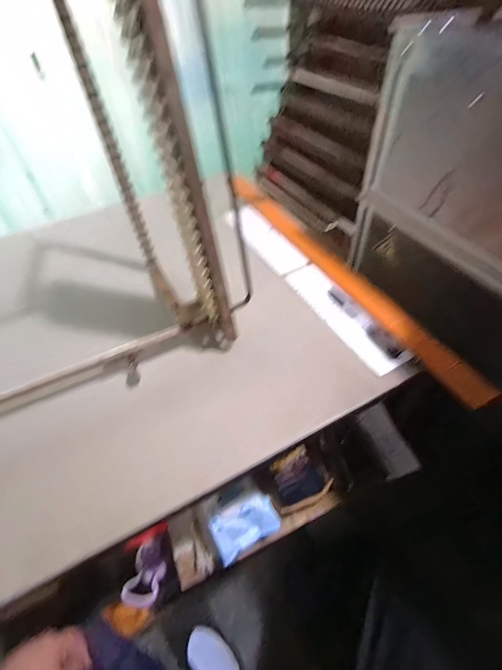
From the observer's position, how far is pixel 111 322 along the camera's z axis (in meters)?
0.536

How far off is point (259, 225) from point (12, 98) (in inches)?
40.45

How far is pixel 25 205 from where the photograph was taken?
1.169m

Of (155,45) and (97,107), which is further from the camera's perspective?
(97,107)

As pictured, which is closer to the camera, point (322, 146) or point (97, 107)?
point (97, 107)

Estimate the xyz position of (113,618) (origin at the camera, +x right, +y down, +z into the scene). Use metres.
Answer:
(-0.247, 0.507, 0.589)

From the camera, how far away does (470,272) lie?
15.26 inches

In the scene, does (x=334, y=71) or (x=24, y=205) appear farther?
(x=24, y=205)

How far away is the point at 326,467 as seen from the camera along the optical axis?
20.68 inches

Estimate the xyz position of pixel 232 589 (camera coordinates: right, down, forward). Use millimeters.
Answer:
(-47, 660, 853)

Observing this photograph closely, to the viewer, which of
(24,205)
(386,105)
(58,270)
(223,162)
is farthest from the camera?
(24,205)

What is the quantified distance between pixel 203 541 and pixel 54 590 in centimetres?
28.3

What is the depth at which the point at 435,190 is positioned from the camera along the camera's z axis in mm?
391

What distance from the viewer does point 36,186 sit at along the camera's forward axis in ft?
3.821

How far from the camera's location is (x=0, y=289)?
22.40 inches

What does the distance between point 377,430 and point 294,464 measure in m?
0.146

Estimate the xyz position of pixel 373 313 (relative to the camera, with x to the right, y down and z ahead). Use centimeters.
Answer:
(16.1, -2.9, 43.1)

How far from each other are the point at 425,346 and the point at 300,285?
18.8 centimetres

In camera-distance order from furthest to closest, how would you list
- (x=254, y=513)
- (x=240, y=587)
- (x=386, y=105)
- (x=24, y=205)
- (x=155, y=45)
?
(x=24, y=205) > (x=240, y=587) > (x=254, y=513) > (x=386, y=105) > (x=155, y=45)

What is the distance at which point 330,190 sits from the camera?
67.4 cm

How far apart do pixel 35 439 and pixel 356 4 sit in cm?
95.3

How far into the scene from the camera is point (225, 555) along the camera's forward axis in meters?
0.434

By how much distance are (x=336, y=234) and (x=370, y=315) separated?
30.4 cm
